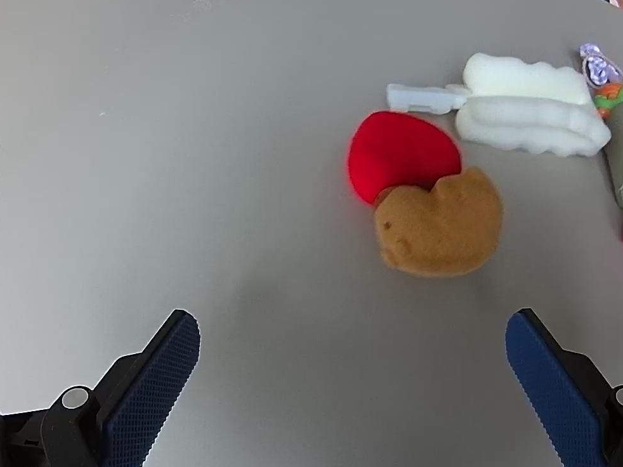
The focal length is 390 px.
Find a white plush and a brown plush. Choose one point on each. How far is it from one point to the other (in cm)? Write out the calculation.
White plush: pixel (534, 125), depth ≈ 17.1 cm
Brown plush: pixel (435, 233), depth ≈ 12.7 cm
Offset in the image plane ≈ 7.8 cm
Depth offset = 17.1 - 12.7 = 4.4 cm
Total distance = √(offset in the image plane² + depth offset²) = √(7.8² + 4.4²) = 9.0 cm
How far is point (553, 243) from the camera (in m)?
0.155
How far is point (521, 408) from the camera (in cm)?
11.6
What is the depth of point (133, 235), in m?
0.152
